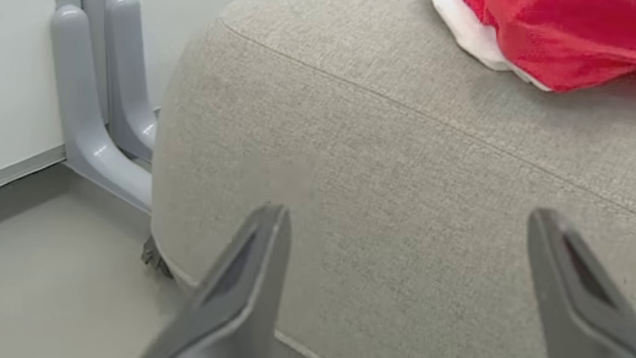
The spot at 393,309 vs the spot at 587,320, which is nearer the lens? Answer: the spot at 587,320
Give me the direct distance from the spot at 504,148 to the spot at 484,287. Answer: approximately 84 mm
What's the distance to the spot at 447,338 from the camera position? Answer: approximately 375 mm
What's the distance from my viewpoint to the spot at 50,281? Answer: approximately 644 mm
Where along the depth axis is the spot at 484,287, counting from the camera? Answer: approximately 348 mm
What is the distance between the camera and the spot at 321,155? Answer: approximately 394 mm
